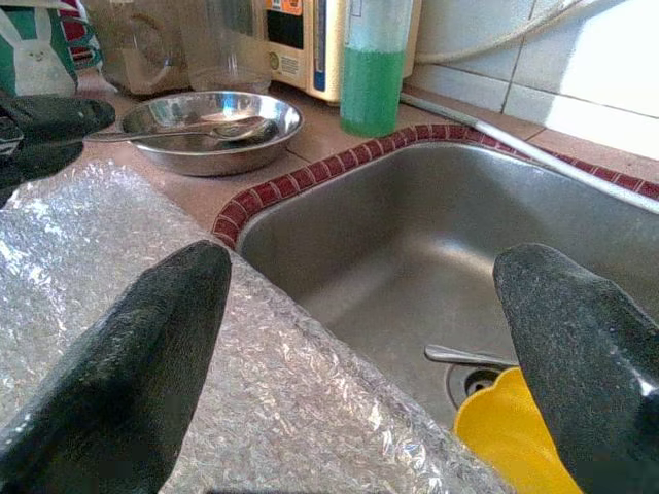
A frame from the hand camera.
point (191, 62) z distance from camera: 47.4 centimetres
point (497, 189) or point (21, 319) in front: point (21, 319)
depth at point (185, 193): 31.8 centimetres
depth of point (20, 313): 19.6 centimetres
measured depth of point (496, 121): 47.2 centimetres
3D distance between point (20, 313) and point (191, 62): 36.9 centimetres
3D dist point (496, 121) to point (21, 319): 47.1 centimetres
line length point (3, 26) to point (497, 189): 52.1 centimetres
